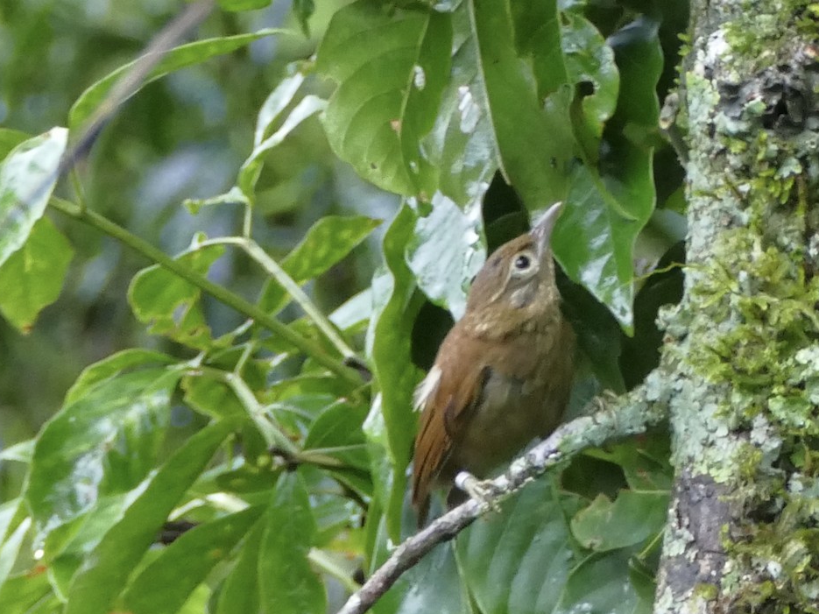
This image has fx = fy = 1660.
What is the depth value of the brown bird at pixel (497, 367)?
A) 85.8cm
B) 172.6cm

A

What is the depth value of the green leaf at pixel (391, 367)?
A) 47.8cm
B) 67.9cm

B

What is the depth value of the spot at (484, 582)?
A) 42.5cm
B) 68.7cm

B

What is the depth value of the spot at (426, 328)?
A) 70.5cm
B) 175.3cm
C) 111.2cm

A

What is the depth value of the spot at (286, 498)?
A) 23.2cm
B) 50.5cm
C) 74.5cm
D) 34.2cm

C

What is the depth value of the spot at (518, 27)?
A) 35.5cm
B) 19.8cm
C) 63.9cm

C

